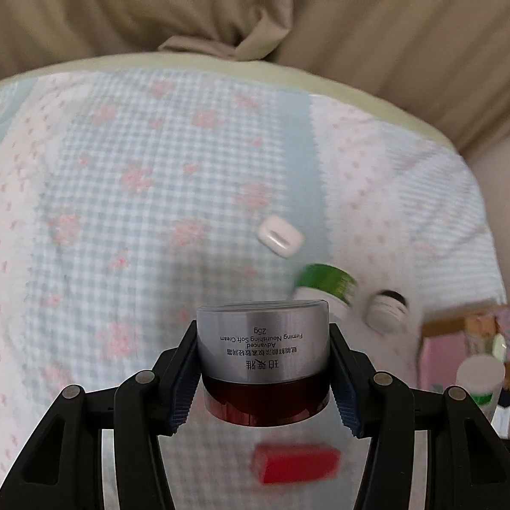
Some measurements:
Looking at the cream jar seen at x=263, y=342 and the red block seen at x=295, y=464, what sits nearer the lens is the cream jar.
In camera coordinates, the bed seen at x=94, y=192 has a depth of 31 cm.
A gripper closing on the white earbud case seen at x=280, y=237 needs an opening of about 6 cm.
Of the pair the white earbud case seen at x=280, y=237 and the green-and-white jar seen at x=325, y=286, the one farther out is the white earbud case.
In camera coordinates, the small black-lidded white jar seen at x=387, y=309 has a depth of 34 cm.
